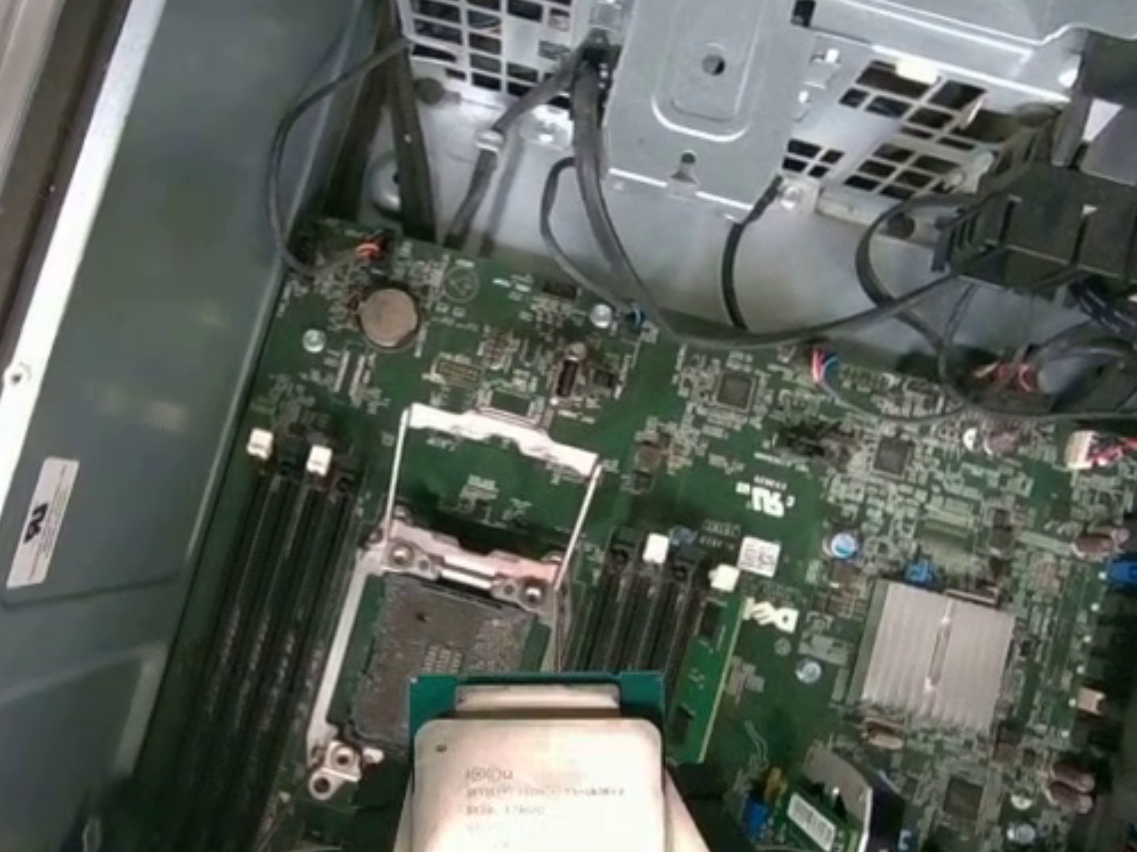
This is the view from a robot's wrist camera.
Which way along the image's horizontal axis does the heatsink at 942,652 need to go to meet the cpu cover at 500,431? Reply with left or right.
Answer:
left
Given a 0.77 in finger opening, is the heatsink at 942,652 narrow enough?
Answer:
no
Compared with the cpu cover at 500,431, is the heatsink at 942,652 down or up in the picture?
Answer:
down
